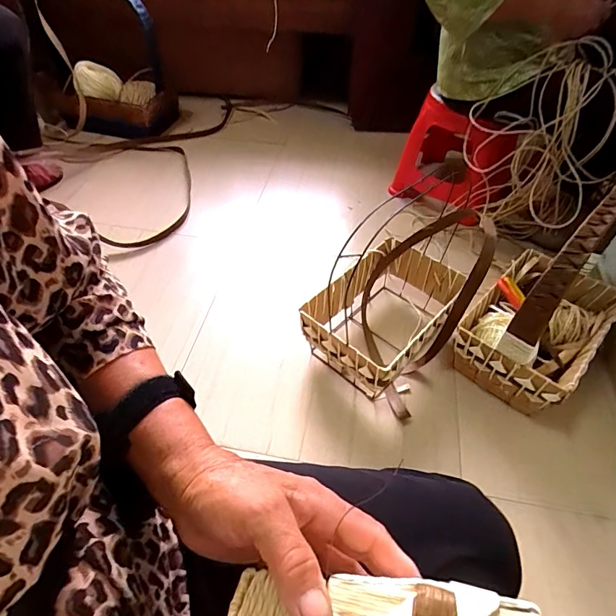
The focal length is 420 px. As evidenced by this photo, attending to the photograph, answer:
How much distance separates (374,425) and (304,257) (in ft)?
3.561

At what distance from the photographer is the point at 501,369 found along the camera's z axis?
0.818 meters

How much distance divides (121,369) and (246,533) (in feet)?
0.460

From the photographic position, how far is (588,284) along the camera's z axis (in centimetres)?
94.7

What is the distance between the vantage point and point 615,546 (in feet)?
2.330

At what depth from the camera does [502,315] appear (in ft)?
2.847

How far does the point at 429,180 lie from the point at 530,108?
16.89 inches

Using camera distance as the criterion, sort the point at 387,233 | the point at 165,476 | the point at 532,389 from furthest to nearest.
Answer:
the point at 387,233 > the point at 532,389 > the point at 165,476

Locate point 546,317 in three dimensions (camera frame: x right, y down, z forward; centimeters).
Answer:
(37.9, 1.4, 66.0)

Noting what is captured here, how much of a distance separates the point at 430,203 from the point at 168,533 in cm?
123.1

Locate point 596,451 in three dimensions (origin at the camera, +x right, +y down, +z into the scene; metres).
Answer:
(0.576, 0.286, 0.829)

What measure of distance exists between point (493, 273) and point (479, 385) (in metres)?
0.400

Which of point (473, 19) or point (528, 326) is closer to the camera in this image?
point (528, 326)

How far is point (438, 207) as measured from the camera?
1330 mm

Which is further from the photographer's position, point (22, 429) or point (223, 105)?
point (223, 105)

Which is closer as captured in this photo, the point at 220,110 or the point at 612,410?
the point at 612,410

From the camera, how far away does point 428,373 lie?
93.8 cm

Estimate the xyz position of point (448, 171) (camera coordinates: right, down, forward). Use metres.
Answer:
(0.466, -0.451, 1.378)

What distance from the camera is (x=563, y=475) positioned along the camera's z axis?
0.803 metres

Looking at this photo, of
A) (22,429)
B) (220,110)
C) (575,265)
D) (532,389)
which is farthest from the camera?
(220,110)

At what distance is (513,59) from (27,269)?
1.176 m

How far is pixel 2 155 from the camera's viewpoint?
22.0 cm

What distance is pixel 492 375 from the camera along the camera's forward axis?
2.778 ft
